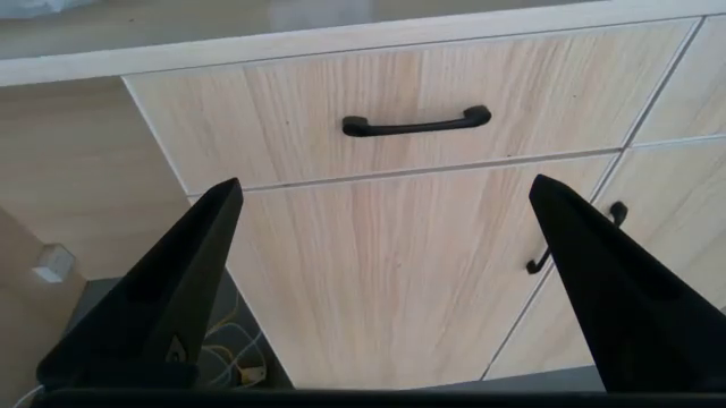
Work out how far the point at <540, 342> is from the camera's viewpoint.
Answer:
Depth: 84.6 cm.
Work out how far the black handle at pixel <416, 127> is from the camera's viewpoint.
Answer:
Depth: 34.8 cm.
Work out how far the drawer at pixel <396, 261> is from the camera's viewpoint.
Answer:
Depth: 52.7 cm.
Work out how far the point at <124, 47> is from the camera's viewpoint.
Answer:
Depth: 27.5 cm.
Work out how far the point at <643, 76> is from the camera's viewpoint.
Answer:
Depth: 36.6 cm.
Work out how far the point at <565, 45> is from the camera's viewpoint.
Answer:
Depth: 32.6 cm.
Looking at this photo, what's the depth of the point at <273, 103>?
Answer:
The point at <273, 103> sits about 33.0 cm away.
